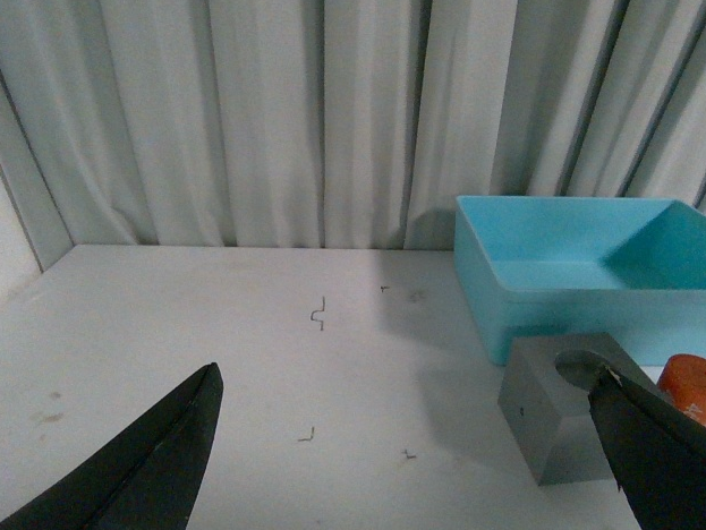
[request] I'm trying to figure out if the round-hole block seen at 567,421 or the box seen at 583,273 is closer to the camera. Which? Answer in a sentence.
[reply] Looking at the round-hole block seen at 567,421 and the box seen at 583,273, what sits nearer the lens is the round-hole block.
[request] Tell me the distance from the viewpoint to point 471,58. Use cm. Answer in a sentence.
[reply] In this image, the depth of point 471,58 is roughly 52.0 cm.
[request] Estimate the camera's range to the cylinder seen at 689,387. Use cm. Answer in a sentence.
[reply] Measured from the camera, the cylinder seen at 689,387 is 34.5 cm away.
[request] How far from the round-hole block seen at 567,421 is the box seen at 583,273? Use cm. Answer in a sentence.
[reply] distance from the box seen at 583,273 to the round-hole block seen at 567,421 is roughly 38.0 cm
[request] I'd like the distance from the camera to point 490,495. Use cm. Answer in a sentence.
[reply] Point 490,495 appears at a camera distance of 34.9 cm.
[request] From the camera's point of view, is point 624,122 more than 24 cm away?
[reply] yes
